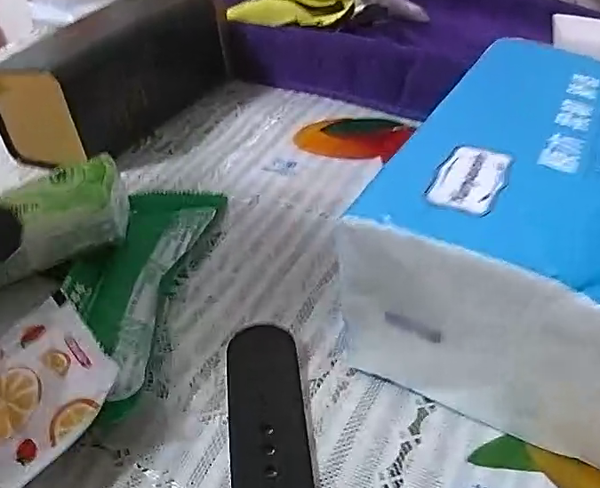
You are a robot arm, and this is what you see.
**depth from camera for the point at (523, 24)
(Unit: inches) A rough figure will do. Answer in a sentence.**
From where the picture was taken, the point at (523, 24) is about 15 inches away.

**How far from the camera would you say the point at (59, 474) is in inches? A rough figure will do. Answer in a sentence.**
Measured from the camera, the point at (59, 474) is 5 inches away.

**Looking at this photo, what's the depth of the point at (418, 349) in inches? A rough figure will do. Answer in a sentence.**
The distance from the camera to the point at (418, 349) comes out to 5 inches.

